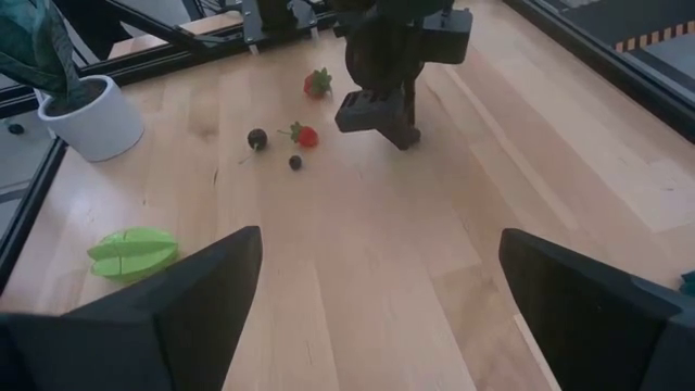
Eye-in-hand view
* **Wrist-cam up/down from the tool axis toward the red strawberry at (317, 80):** up
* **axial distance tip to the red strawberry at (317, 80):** 15.7 inches
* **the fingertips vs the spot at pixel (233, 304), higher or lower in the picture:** higher
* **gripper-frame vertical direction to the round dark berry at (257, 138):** down
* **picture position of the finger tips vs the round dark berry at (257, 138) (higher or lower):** lower
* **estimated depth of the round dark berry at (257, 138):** 16.9 inches
